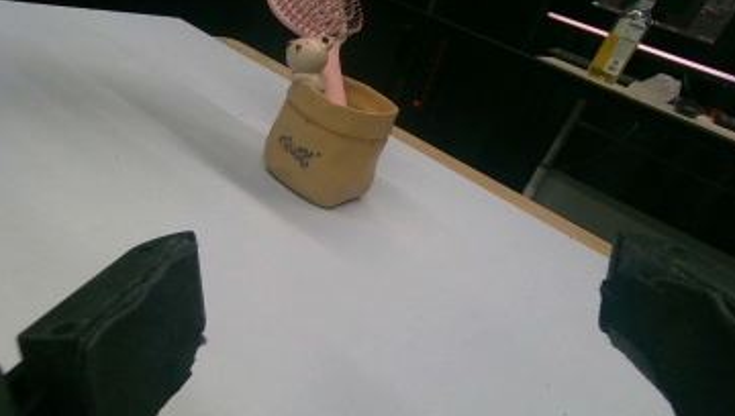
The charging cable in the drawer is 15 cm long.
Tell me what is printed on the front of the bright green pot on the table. The pot is tan, with dark lettering.
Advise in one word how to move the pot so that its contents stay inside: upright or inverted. Upright
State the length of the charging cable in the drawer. 15 cm
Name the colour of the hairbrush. Pink.
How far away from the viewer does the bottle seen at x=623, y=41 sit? 116.5 centimetres.
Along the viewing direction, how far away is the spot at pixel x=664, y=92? 110.9 centimetres.
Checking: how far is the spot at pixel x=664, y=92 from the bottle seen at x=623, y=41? 17.3 centimetres.
